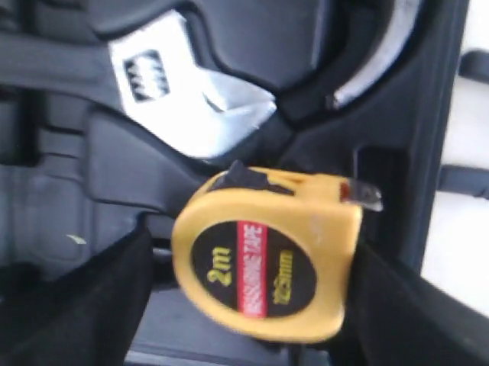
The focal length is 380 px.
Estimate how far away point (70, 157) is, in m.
0.161
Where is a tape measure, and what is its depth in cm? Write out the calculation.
Location: (263, 238)
Edge pixels: (179, 216), (349, 273)
Size in the image = √((349 − 179)² + (273 − 216)²) = 179 px
True size ≈ 5.3 cm
Distance from the camera = focal length × true size ÷ size in the image = 380 × 5.3 ÷ 179 = 11.3 cm
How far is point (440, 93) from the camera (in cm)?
12.6
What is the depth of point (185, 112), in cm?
13.4
